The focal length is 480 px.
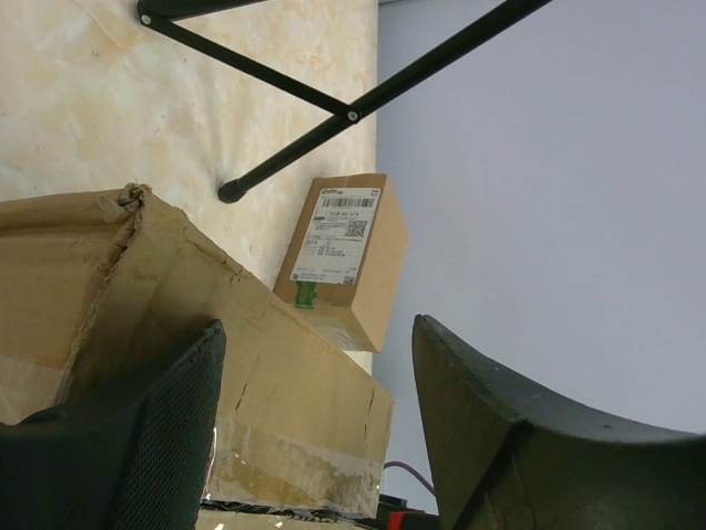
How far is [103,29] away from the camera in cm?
30.0

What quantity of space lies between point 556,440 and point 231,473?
12.2 cm

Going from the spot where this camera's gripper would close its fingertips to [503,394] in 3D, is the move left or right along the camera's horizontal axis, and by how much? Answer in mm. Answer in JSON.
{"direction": "right", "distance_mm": 38}

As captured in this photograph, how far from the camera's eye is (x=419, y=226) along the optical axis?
843 millimetres

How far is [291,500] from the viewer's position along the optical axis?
187 millimetres

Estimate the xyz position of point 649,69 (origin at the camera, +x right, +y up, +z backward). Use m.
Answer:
(0.417, 0.277, -0.698)

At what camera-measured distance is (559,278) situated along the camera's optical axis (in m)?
0.766

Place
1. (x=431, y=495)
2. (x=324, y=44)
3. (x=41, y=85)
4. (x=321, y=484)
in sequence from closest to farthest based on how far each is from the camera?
(x=321, y=484) → (x=41, y=85) → (x=324, y=44) → (x=431, y=495)

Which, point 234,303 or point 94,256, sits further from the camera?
point 234,303

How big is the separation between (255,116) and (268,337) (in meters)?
0.356

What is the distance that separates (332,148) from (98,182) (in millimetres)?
383

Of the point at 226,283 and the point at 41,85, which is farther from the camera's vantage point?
the point at 41,85

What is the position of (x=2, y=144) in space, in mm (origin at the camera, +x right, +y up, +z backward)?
(-191, 66, -244)

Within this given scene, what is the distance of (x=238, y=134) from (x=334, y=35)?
27.7cm

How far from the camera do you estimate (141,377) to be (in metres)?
0.093

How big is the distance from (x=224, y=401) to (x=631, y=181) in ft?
2.429

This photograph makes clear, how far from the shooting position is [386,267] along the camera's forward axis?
0.571m

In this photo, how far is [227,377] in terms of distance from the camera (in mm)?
149

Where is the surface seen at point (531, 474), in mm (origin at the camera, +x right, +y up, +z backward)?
(26, -30, -71)

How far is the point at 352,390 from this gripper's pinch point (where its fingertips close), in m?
0.090

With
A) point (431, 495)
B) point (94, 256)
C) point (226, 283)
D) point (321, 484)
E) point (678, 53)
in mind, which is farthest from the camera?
point (431, 495)

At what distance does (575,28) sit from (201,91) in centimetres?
60.2

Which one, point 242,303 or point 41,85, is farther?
point 41,85

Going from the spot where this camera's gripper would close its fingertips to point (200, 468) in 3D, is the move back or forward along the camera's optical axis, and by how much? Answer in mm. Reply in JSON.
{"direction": "back", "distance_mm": 32}

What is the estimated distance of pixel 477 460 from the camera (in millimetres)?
92

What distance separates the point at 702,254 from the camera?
0.693 m

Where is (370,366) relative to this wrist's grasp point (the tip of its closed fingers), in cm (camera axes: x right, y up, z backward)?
(3.9, -15.6, -68.1)
